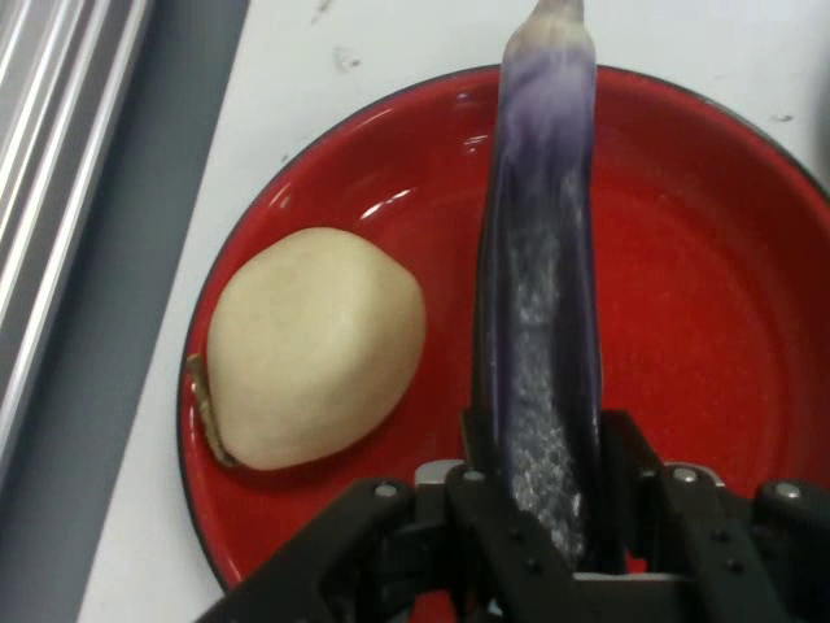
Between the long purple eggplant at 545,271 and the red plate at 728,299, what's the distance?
They're about 13.1 cm apart.
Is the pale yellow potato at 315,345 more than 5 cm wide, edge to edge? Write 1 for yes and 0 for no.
1
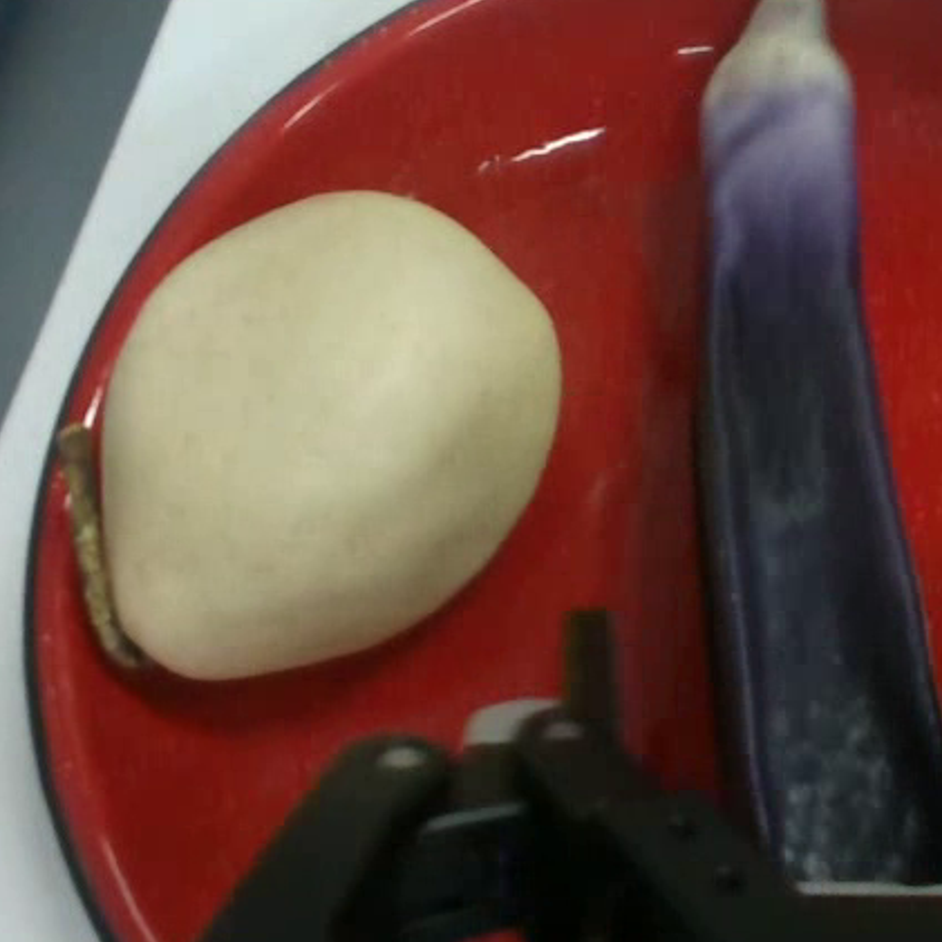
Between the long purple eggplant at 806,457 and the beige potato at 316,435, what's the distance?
They're about 8.0 cm apart.
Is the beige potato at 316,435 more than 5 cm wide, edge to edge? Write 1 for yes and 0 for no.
1
